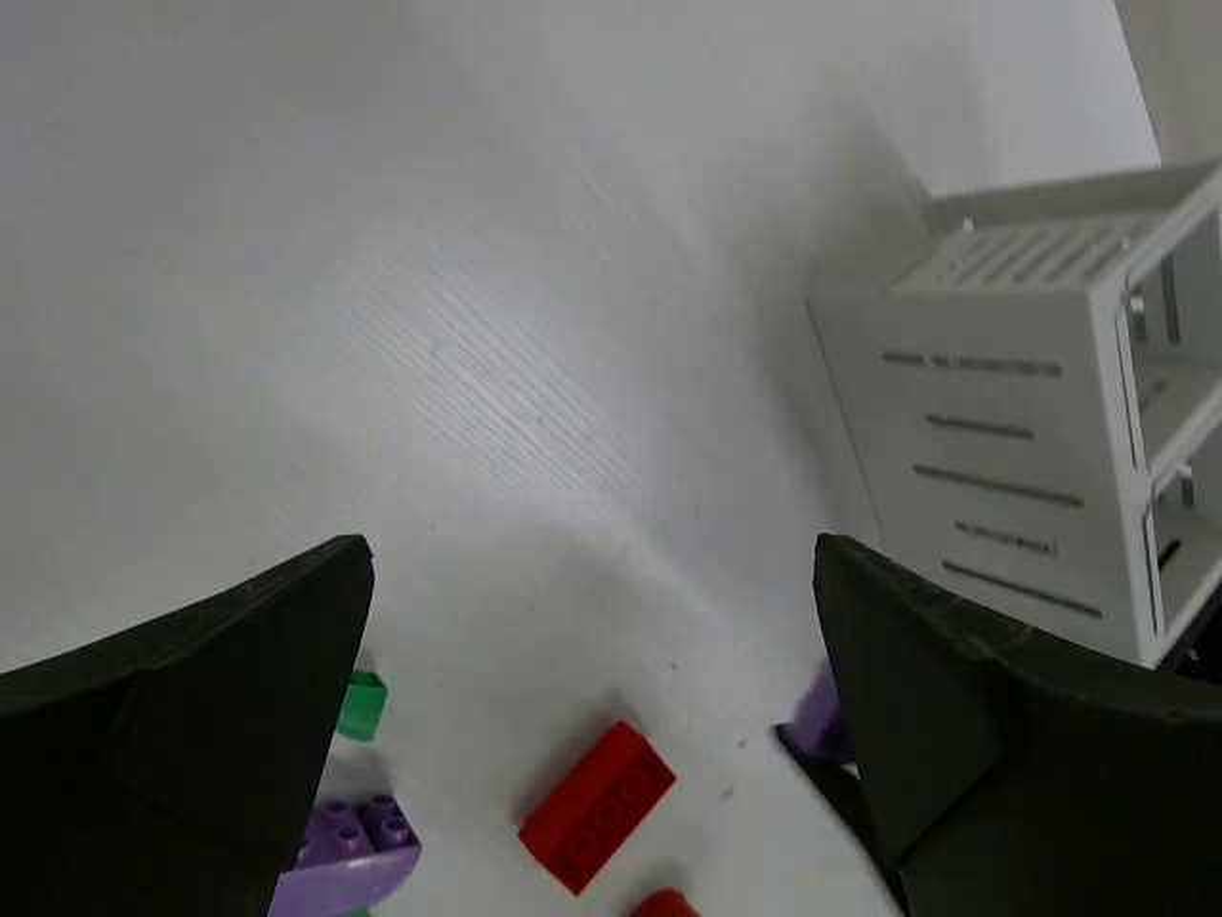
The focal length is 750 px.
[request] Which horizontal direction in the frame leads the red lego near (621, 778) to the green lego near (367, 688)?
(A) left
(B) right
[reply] A
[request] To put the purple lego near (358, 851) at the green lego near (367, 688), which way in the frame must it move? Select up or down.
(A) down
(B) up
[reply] B
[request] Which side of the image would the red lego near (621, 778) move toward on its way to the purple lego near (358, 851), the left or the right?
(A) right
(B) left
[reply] B
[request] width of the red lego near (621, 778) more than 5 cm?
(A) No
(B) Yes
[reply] A
